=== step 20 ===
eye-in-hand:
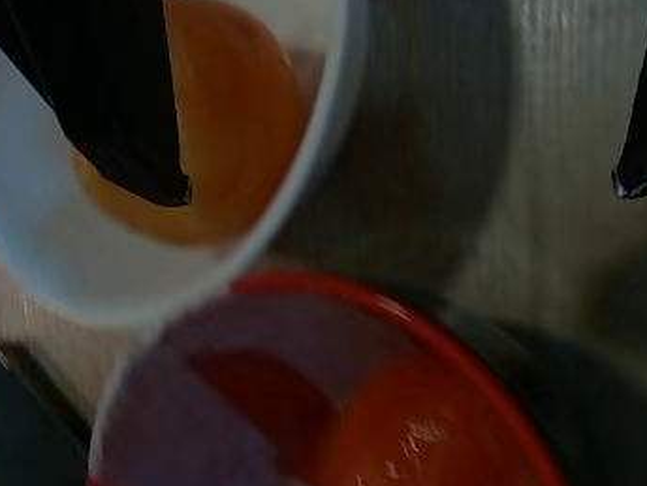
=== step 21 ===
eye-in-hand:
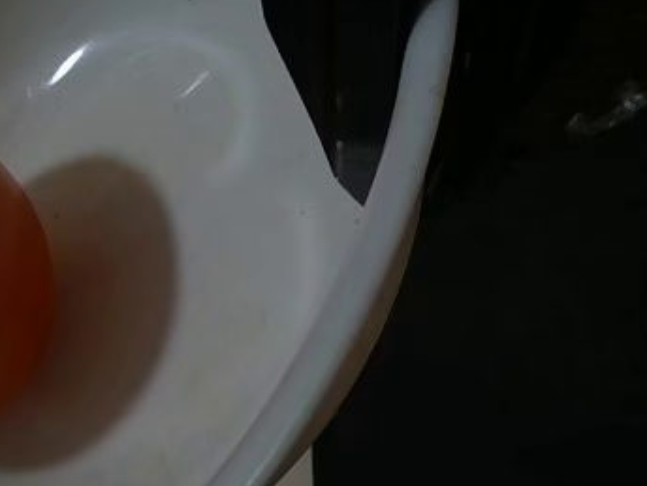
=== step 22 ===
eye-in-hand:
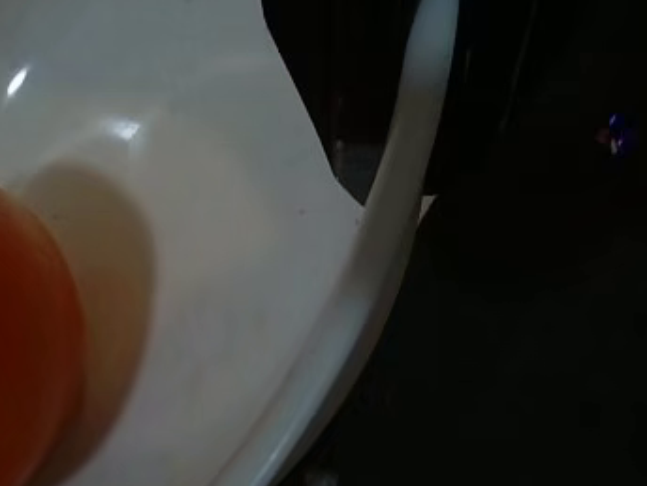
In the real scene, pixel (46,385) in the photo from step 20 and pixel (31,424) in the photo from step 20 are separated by 0.7 inches, point to point.
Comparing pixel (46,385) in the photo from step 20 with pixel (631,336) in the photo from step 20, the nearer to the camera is pixel (631,336) in the photo from step 20.
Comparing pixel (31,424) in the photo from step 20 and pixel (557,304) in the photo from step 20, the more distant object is pixel (31,424) in the photo from step 20.
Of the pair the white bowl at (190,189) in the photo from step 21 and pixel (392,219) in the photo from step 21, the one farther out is the white bowl at (190,189) in the photo from step 21.
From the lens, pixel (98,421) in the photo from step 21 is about 5.5 inches away.
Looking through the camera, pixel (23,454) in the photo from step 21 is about 5.5 inches away.
